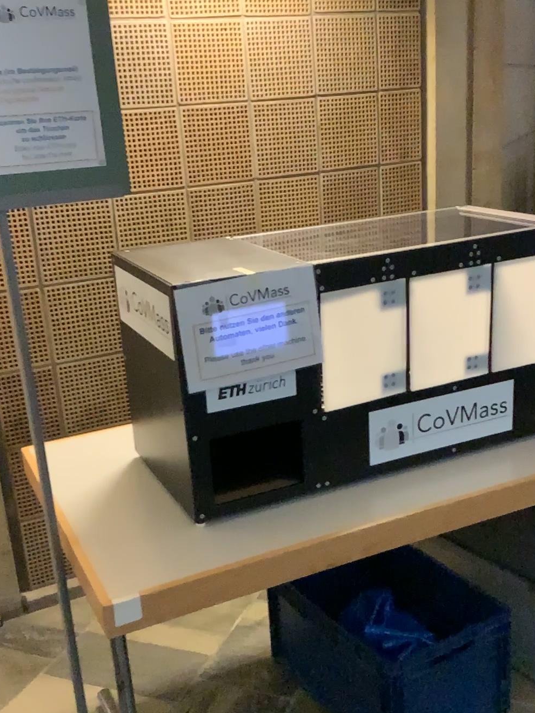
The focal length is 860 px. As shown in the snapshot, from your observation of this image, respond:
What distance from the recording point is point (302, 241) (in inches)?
76.5

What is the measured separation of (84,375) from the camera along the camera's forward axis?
2822 mm

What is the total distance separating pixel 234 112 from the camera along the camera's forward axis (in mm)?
2859

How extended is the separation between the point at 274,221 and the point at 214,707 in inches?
62.5

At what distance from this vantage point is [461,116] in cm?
326

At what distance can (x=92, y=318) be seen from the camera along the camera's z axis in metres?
2.78

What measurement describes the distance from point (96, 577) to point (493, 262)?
3.61 ft

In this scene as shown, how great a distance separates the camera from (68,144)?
1.63 metres

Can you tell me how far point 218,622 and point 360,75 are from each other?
1905mm

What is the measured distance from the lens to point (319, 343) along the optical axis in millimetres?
1805

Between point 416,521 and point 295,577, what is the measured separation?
301 millimetres

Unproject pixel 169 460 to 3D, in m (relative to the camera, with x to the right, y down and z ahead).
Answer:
(-0.21, 0.23, 1.89)

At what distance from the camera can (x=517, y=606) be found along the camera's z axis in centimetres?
225

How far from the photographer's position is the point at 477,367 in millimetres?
2006

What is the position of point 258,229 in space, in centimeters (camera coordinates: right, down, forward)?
(-3, -44, 299)

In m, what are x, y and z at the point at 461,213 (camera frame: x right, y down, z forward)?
(0.52, -0.38, 2.30)

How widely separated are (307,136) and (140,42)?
66cm

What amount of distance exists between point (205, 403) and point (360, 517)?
405 mm
